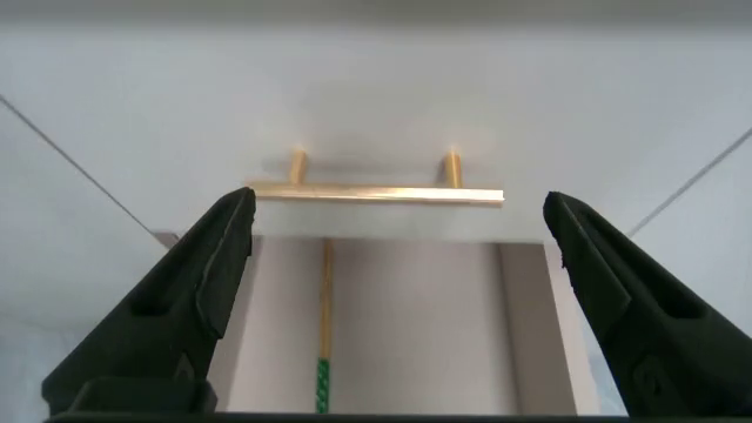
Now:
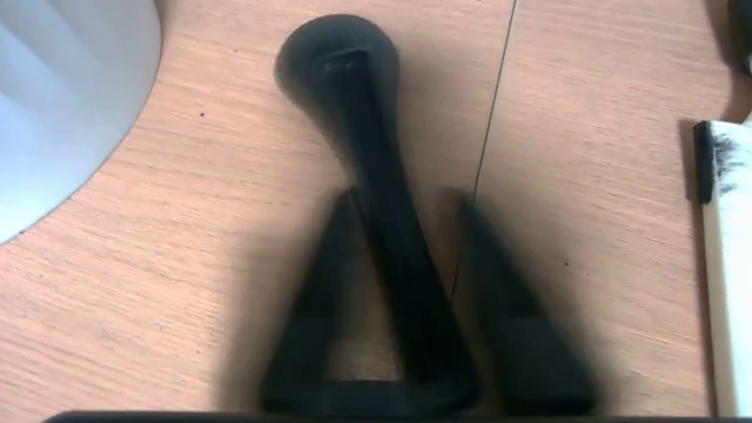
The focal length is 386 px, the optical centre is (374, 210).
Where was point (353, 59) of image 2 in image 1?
out of view
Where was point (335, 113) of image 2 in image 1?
out of view
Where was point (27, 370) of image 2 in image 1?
out of view
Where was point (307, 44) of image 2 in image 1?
out of view
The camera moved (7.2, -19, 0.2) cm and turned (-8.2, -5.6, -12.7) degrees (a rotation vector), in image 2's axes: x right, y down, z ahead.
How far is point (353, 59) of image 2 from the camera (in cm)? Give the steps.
Same point in image 1: out of view, so can't triangulate
Estimated depth: about 11.9 cm
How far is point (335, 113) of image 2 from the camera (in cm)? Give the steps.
Same point in image 1: out of view, so can't triangulate
Estimated depth: about 11.8 cm
